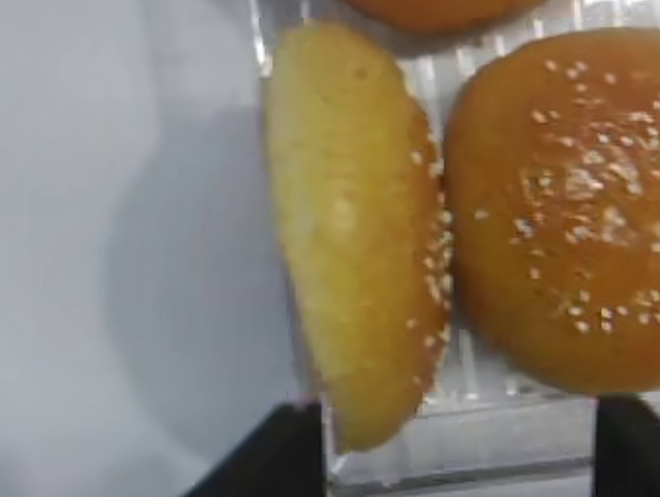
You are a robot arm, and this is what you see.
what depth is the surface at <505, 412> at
Approximately 10.5 inches.

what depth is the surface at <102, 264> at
Approximately 11.2 inches.

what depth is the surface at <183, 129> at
Approximately 11.0 inches.

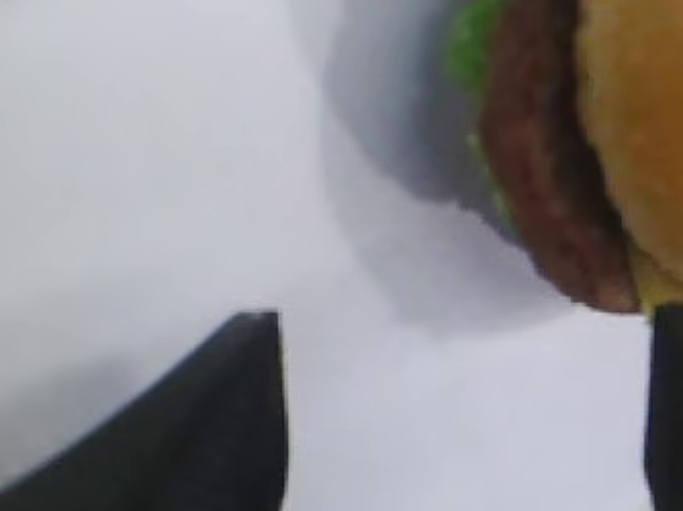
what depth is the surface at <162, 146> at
Approximately 7.2 inches.

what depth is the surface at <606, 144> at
Approximately 6.1 inches.

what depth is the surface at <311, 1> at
Approximately 7.3 inches.

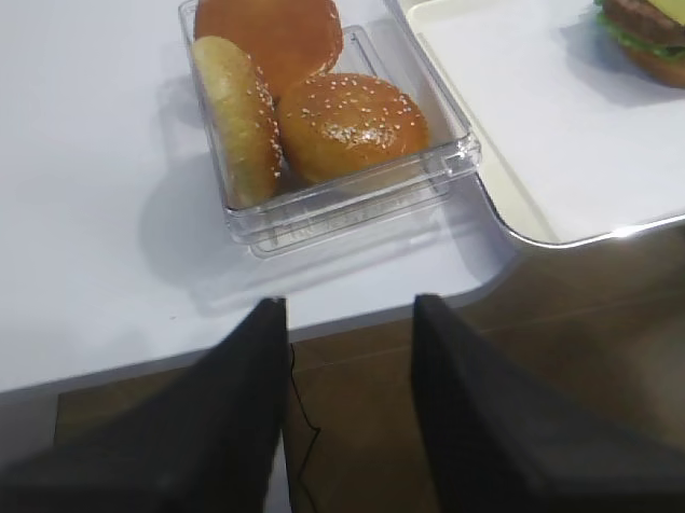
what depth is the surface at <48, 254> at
Approximately 12.9 inches.

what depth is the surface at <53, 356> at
Approximately 11.4 inches.

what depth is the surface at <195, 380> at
Approximately 3.2 inches.

